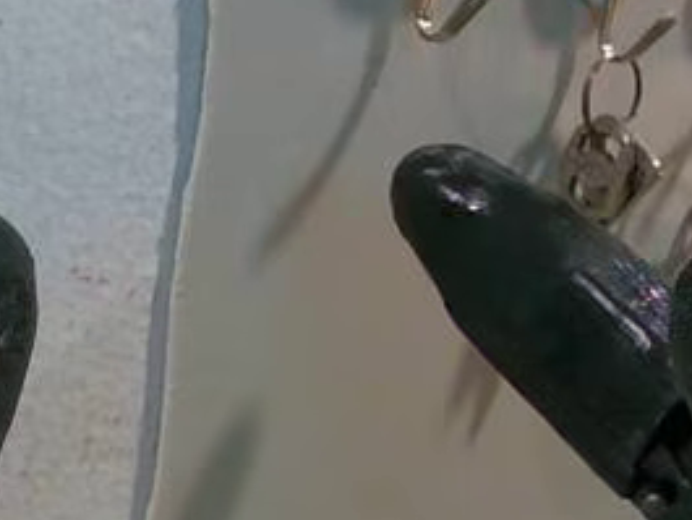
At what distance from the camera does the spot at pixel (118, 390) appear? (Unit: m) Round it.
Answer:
~0.21 meters
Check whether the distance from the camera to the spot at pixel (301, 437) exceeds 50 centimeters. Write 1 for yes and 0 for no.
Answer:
0
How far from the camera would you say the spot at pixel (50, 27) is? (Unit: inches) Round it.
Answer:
~7 inches
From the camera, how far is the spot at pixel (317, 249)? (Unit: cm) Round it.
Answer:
~23 centimeters
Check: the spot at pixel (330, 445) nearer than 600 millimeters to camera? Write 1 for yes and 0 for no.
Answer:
1
